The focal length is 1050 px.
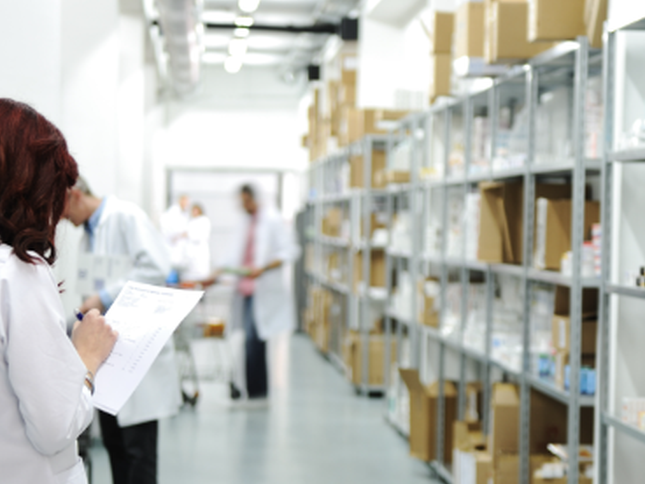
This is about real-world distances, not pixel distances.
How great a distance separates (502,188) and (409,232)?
121 inches

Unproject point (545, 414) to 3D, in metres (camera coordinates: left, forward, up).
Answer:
(-1.00, 4.74, -0.77)

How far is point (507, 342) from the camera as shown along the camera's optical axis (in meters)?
5.06

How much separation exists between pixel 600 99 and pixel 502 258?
980mm

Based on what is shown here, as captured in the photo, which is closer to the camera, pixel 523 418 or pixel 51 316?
pixel 51 316

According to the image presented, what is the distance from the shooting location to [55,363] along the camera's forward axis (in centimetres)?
180

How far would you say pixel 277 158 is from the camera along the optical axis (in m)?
19.0

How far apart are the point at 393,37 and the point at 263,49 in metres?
5.88

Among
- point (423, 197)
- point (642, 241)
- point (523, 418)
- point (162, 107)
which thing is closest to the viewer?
point (642, 241)

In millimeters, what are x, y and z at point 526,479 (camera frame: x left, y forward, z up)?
(-874, 4553, -1020)

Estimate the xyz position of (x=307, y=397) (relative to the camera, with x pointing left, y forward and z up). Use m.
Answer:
(0.13, 9.03, -1.33)

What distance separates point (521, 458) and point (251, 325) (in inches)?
163

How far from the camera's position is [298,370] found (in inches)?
420

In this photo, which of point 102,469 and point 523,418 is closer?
point 523,418

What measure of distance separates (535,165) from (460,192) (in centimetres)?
225

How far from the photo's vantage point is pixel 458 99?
19.5 feet

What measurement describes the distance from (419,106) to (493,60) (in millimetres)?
4129

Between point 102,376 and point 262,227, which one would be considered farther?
point 262,227

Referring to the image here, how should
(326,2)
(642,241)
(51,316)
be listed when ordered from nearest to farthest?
(51,316), (642,241), (326,2)

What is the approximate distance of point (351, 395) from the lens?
363 inches

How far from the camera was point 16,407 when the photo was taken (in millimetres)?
1833

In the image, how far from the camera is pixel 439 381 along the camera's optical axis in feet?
20.3

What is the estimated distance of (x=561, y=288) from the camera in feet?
15.1
